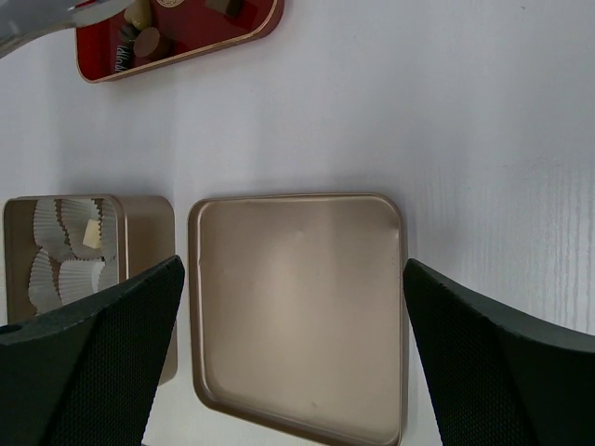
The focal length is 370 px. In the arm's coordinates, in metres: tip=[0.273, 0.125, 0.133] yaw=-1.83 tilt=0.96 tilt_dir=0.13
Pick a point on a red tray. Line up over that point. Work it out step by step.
Red tray: pixel (199, 30)
Spot straight below the gripper: (376, 247)
Offset right in the image ≈ -0.154 m
Offset up in the image ≈ 0.185 m
Image right, in the arm's axes = (cos(yaw), sin(yaw)) = (cos(-1.83), sin(-1.83)) = (-0.256, -0.967)
Image up, in the arm's axes = (-sin(yaw), cos(yaw)) = (0.967, -0.256)
Move = offset right * image right + offset up * image up = -0.154 * (-0.256, -0.967) + 0.185 * (0.967, -0.256) = (0.218, 0.102) m
New position = tip + move = (0.273, 0.125) + (0.218, 0.102) = (0.491, 0.227) m
Distance to move = sqrt(0.218^2 + 0.102^2) = 0.241 m
Already lined up (within 0.02 m)? 0.241 >= 0.02, so no
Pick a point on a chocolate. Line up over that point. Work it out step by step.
Chocolate: pixel (152, 45)
Spot straight below the gripper: (376, 247)
Offset right in the image ≈ -0.194 m
Offset up in the image ≈ 0.172 m
Image right, in the arm's axes = (cos(yaw), sin(yaw)) = (cos(-1.83), sin(-1.83)) = (-0.256, -0.967)
Image up, in the arm's axes = (-sin(yaw), cos(yaw)) = (0.967, -0.256)
Move = offset right * image right + offset up * image up = -0.194 * (-0.256, -0.967) + 0.172 * (0.967, -0.256) = (0.216, 0.144) m
New position = tip + move = (0.273, 0.125) + (0.216, 0.144) = (0.489, 0.269) m
Distance to move = sqrt(0.216^2 + 0.144^2) = 0.260 m
Already lined up (within 0.02 m)? 0.260 >= 0.02, so no
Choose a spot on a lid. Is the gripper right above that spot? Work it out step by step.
Lid: pixel (296, 295)
Spot straight below the gripper: (376, 247)
Offset right in the image ≈ -0.063 m
Offset up in the image ≈ -0.039 m
Image right, in the arm's axes = (cos(yaw), sin(yaw)) = (cos(-1.83), sin(-1.83)) = (-0.256, -0.967)
Image up, in the arm's axes = (-sin(yaw), cos(yaw)) = (0.967, -0.256)
Move = offset right * image right + offset up * image up = -0.063 * (-0.256, -0.967) + (-0.039) * (0.967, -0.256) = (-0.022, 0.071) m
New position = tip + move = (0.273, 0.125) + (-0.022, 0.071) = (0.251, 0.196) m
Distance to move = sqrt((-0.022)^2 + 0.071^2) = 0.074 m
Lined up (within 0.02 m)? 0.074 >= 0.02, so no
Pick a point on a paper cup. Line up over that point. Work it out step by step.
Paper cup: pixel (44, 297)
Spot straight below the gripper: (376, 247)
Offset right in the image ≈ -0.360 m
Offset up in the image ≈ -0.070 m
Image right, in the arm's axes = (cos(yaw), sin(yaw)) = (cos(-1.83), sin(-1.83)) = (-0.256, -0.967)
Image up, in the arm's axes = (-sin(yaw), cos(yaw)) = (0.967, -0.256)
Move = offset right * image right + offset up * image up = -0.360 * (-0.256, -0.967) + (-0.070) * (0.967, -0.256) = (0.024, 0.366) m
New position = tip + move = (0.273, 0.125) + (0.024, 0.366) = (0.297, 0.491) m
Distance to move = sqrt(0.024^2 + 0.366^2) = 0.367 m
Already lined up (within 0.02 m)? 0.367 >= 0.02, so no
